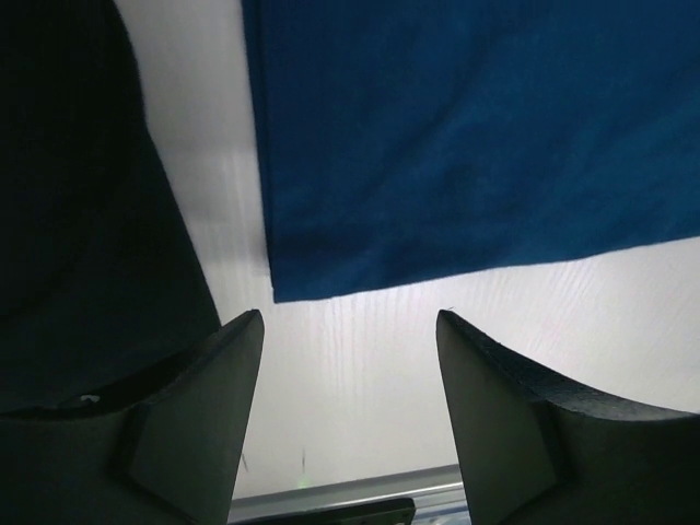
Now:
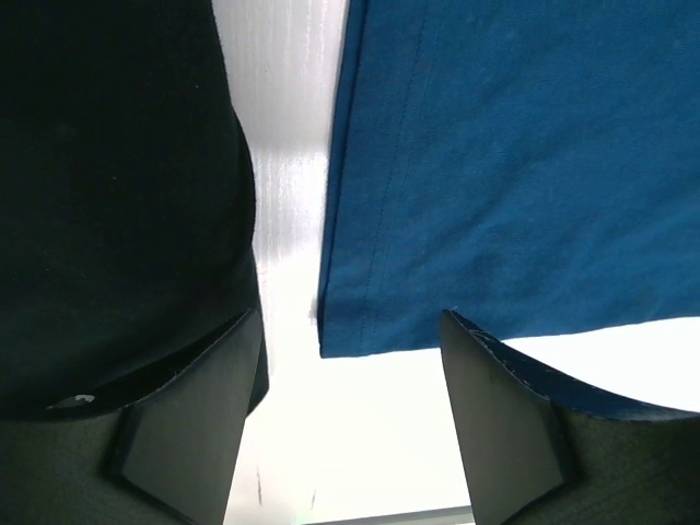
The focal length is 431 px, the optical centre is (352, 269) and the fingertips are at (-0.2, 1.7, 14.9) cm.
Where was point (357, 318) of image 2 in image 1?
[311, 254]
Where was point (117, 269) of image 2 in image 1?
out of view
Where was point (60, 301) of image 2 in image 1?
out of view
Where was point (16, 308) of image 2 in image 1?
out of view
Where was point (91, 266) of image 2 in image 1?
out of view
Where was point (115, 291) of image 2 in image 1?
out of view
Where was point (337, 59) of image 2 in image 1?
out of view
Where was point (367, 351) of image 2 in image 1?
[328, 292]
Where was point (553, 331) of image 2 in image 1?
[547, 258]
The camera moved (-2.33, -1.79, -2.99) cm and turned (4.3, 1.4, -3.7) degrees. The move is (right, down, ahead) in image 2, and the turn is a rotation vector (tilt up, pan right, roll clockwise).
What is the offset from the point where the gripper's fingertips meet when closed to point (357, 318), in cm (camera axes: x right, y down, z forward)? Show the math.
In image 1: (311, 254)
Lens distortion: small
Without the rotation = (311, 254) rotated by (-4.3, -1.4, 3.7) degrees = (300, 283)
Shift in x = 300 - 357 = -57 px
Pixels from centre = 300 - 352 = -52 px
Depth = (focal length * move right - pixels from centre * move ahead) / shift = (431 * (-2.33) - (-52) * (-2.99)) / (-57) = (-1004.23 - 155.48) / (-57) = -1159.71 / (-57) = 20.3 cm
Right of the camera = (x - centre x) * depth / focal length = (357 - 352) * 20.3 / 431 = 0.2 cm
Down from the camera = (y - centre y) * depth / focal length = (318 - 269) * 20.3 / 431 = 2.3 cm
Offset = (right, down, depth) - fingertips = (0.2, 2.3, 20.3) - (-0.2, 1.7, 14.9) = (0.4, 0.6, 5.4) cm
Would the fingertips close on that exact spot? no
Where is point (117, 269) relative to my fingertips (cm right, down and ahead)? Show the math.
In image 1: out of view, so can't triangulate
Depth by eye ~ 13.4 cm
Right of the camera = (x - centre x) * depth / focal length = (117 - 352) * 13.4 / 431 = -7.3 cm
Down from the camera = (y - centre y) * depth / focal length = (269 - 269) * 13.4 / 431 = 0.0 cm
Offset = (right, down, depth) - fingertips = (-7.3, 0.0, 13.4) - (-0.2, 1.7, 14.9) = (-7.1, -1.7, -1.5) cm
Would the fingertips close on that exact spot? no
